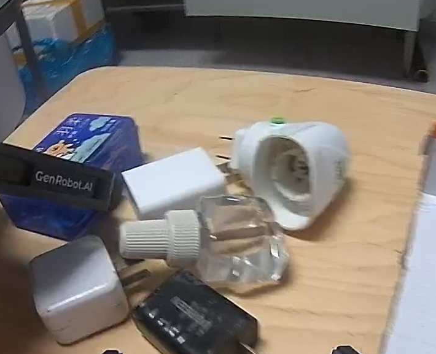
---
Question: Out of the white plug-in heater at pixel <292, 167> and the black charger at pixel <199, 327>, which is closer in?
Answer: the black charger

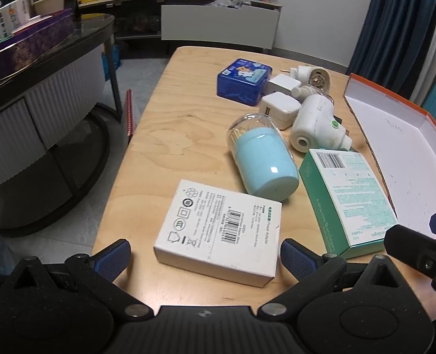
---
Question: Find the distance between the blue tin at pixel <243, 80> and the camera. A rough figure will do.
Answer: 28 centimeters

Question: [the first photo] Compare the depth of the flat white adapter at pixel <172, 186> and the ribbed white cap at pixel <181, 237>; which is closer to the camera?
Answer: the ribbed white cap

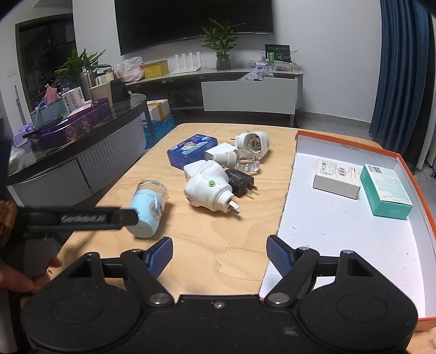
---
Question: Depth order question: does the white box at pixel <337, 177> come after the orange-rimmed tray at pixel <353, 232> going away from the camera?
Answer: yes

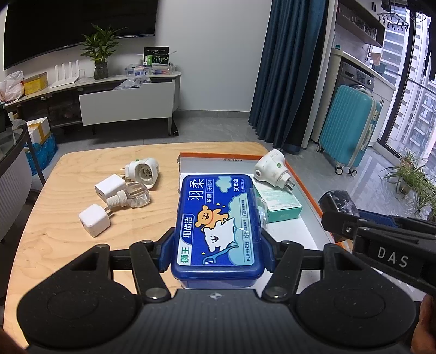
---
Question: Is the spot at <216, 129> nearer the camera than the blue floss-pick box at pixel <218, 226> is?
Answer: no

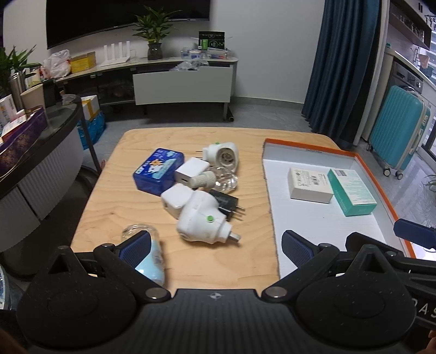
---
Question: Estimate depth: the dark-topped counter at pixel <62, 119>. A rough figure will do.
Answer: 43 centimeters

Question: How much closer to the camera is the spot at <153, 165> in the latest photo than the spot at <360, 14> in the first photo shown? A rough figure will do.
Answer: 72 centimeters

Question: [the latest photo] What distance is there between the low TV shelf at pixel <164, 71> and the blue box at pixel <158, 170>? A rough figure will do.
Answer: 103 centimeters

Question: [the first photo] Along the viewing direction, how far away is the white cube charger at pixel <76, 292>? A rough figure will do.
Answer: 19 centimeters

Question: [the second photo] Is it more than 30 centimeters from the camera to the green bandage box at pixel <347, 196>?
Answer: no

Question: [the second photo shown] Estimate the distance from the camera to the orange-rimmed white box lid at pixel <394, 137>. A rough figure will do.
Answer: 31 centimeters

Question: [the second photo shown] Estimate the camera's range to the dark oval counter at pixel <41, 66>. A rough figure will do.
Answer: 26 centimeters

